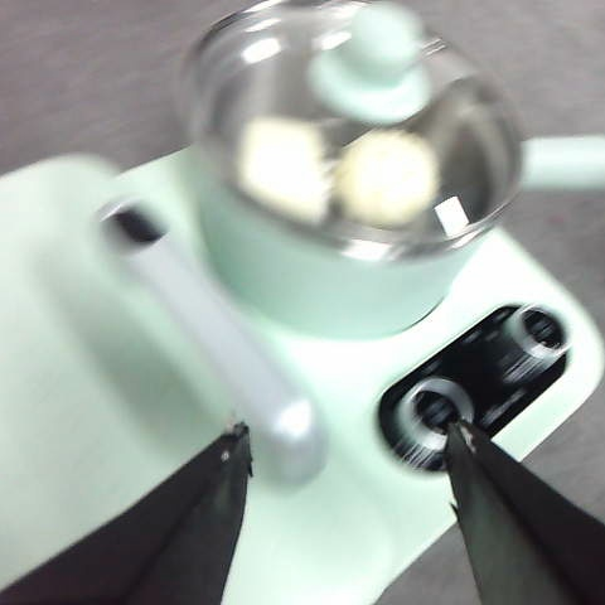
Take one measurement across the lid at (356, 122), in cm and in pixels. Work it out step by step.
Physical size ≈ 15.8 cm
Edge pixels: (198, 43), (508, 198)
Size in the image = √((508 - 198)² + (198 - 43)²) = 347 px
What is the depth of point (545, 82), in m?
0.553
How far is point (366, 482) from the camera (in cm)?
25.9
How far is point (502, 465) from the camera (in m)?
0.098
